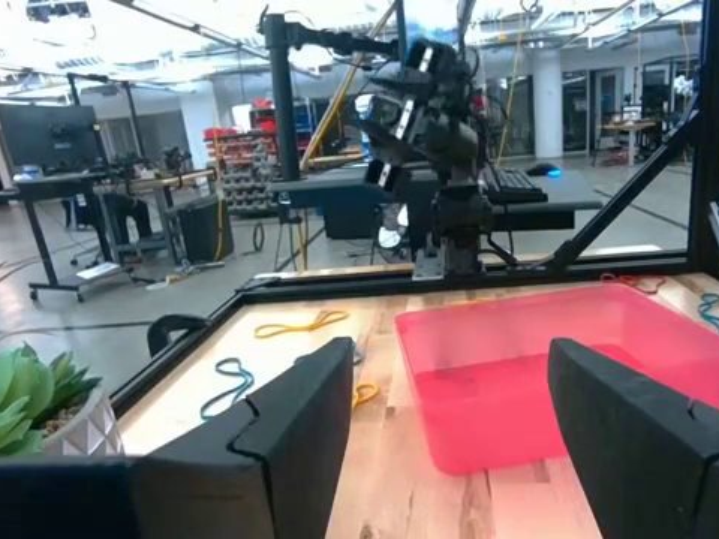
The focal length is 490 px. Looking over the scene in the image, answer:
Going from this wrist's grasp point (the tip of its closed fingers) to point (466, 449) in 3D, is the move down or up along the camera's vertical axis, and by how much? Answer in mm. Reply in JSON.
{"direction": "down", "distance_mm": 96}

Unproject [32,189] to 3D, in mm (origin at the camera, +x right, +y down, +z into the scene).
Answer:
(-1630, -401, 2592)

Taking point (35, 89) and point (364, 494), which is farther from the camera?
point (35, 89)

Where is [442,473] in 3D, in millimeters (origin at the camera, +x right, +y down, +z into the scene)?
(52, 128, 297)

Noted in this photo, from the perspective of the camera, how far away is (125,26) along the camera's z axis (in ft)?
10.847

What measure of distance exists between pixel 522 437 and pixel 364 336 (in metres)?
0.201

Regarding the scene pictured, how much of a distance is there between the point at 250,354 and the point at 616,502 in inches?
16.45

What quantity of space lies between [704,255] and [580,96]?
9.617 ft

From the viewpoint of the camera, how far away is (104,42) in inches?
132.16

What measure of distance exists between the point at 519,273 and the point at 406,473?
0.387 meters

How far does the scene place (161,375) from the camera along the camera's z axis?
18.31 inches

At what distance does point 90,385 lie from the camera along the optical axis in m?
0.319

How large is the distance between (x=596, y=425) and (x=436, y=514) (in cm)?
22.0

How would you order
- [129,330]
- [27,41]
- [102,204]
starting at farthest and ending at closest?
[27,41] > [102,204] > [129,330]

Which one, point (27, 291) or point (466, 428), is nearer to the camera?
point (466, 428)

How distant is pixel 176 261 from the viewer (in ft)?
9.379

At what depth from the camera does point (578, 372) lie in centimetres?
8.6

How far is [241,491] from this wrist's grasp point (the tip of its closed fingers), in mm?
65

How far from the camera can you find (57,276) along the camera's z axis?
3.097 metres

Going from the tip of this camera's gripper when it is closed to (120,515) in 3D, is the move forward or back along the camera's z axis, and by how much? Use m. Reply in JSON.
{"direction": "back", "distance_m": 0.070}

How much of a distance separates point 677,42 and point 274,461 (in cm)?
399.6

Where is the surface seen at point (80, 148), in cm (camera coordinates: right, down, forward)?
(-145.3, -63.2, 268.9)

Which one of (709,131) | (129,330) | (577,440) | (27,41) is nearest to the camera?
(577,440)

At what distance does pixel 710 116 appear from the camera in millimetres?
595

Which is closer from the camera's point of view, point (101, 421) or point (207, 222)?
point (101, 421)

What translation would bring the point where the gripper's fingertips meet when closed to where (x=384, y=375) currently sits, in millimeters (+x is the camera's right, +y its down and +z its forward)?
(0, 68, 298)

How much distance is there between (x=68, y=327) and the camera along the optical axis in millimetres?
2449
